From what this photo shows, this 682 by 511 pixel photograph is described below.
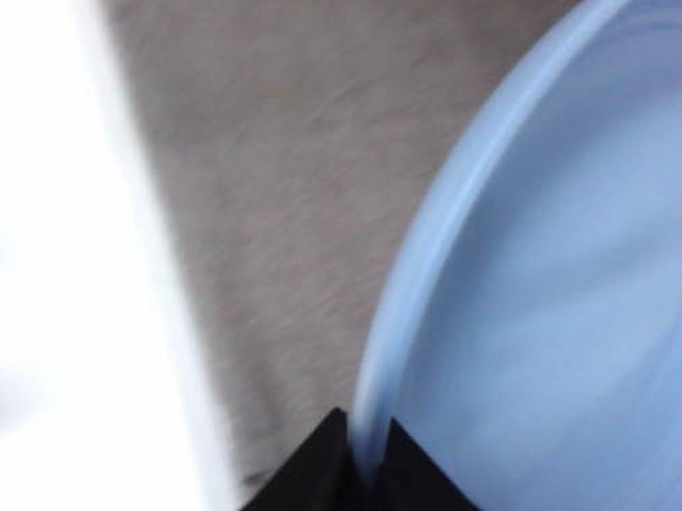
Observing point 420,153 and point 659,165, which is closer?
point 659,165

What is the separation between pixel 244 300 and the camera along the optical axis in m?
0.272

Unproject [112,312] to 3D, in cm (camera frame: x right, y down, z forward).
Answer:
(-9.6, 2.4, 26.0)

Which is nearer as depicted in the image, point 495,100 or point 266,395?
point 495,100

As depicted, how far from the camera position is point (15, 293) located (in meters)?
0.255

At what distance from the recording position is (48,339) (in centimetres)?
25.2

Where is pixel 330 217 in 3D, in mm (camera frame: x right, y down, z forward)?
(-5, -18, 289)

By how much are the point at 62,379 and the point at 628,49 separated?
0.229 m

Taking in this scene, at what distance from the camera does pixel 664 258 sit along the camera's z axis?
156 mm

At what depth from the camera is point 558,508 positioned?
16.2 cm

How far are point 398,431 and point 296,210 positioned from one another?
0.190 m

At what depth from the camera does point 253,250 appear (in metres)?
0.277

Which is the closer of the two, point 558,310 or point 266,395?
point 558,310

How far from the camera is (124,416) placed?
0.250m

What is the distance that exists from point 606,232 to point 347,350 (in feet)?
0.496

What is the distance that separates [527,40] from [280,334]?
20.8 centimetres

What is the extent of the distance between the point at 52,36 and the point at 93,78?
0.027 metres

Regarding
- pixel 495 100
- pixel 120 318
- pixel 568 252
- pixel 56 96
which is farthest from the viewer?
pixel 56 96

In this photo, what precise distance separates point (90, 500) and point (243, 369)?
7.6 cm

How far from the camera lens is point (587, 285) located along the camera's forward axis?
0.147 metres

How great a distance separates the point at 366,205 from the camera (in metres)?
0.294

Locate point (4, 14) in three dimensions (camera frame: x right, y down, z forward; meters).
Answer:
(-0.151, -0.108, 0.285)

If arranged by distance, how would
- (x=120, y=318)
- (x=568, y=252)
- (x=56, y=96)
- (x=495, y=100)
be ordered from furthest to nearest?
1. (x=56, y=96)
2. (x=120, y=318)
3. (x=568, y=252)
4. (x=495, y=100)
